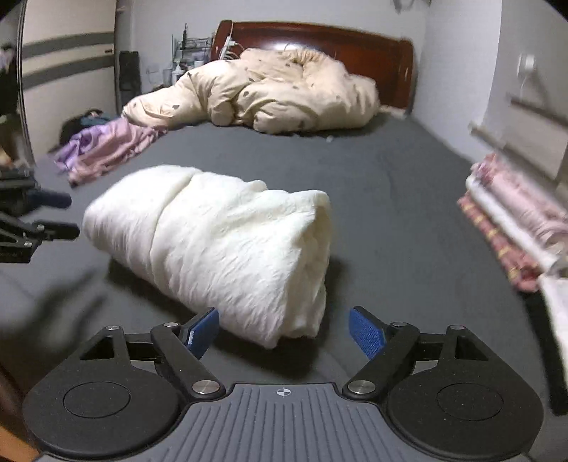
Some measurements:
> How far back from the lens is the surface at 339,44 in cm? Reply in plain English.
About 148.4 centimeters from the camera.
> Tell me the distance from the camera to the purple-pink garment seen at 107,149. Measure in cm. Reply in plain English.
I'd estimate 48.5 centimeters.
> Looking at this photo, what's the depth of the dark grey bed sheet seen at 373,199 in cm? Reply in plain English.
It's about 46.3 centimeters away.
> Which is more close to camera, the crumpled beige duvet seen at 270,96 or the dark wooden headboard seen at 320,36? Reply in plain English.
The crumpled beige duvet is closest.
